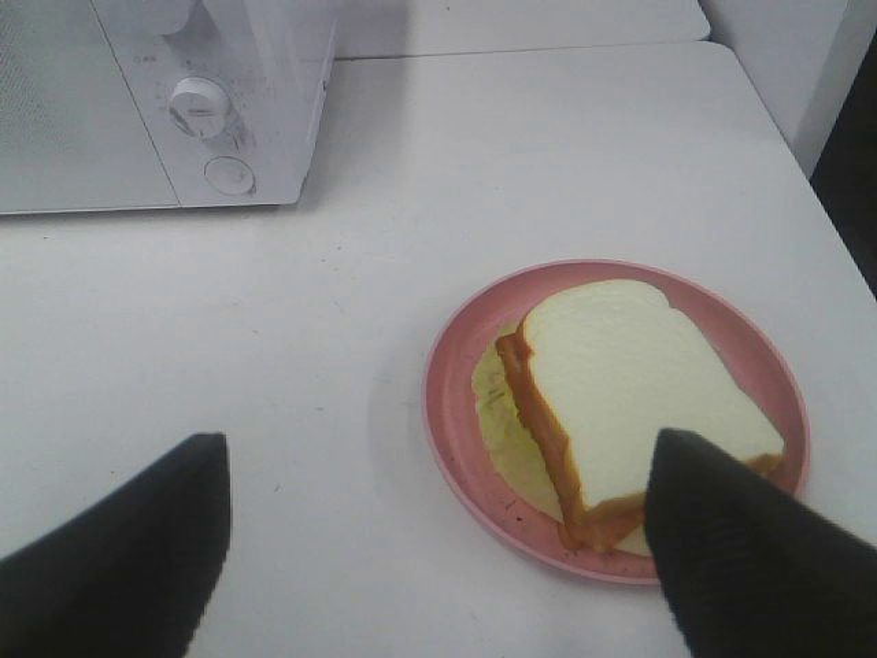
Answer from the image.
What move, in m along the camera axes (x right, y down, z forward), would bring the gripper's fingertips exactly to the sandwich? [0.092, 0.004, 0.255]
